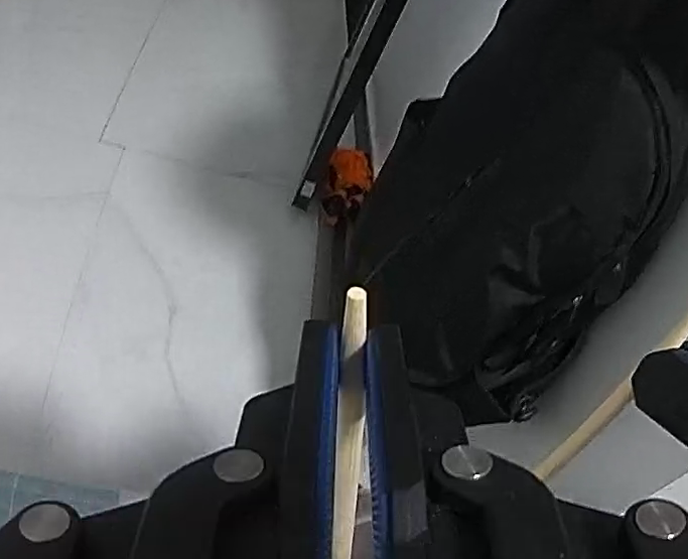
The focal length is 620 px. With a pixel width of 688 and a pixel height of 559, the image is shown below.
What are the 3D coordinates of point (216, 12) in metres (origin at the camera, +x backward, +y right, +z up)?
(-1.558, -0.353, 0.720)

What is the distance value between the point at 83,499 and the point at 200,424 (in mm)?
521

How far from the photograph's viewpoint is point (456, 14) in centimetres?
98.4

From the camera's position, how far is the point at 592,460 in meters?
0.49

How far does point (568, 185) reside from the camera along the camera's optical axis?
38.8 centimetres

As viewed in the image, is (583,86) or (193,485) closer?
(193,485)

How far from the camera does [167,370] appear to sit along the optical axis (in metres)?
0.86

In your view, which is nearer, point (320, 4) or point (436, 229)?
point (436, 229)

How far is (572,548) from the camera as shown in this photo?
7.0 centimetres

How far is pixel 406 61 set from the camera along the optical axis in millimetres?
1192

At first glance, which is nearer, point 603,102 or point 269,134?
point 603,102

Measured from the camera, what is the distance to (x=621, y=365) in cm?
48.4

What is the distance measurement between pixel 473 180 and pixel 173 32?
1.20 meters

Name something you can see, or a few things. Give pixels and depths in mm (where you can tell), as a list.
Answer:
- tiled floor (107, 71): 1230 mm
- pale wooden chopstick (349, 443)
- black bag (560, 201): 393 mm

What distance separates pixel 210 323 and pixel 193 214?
23.2 centimetres

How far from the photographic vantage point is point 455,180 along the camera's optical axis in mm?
518

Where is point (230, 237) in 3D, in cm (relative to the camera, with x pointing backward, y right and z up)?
(-107.0, -19.8, 7.2)

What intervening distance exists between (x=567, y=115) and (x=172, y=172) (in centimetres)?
86.9
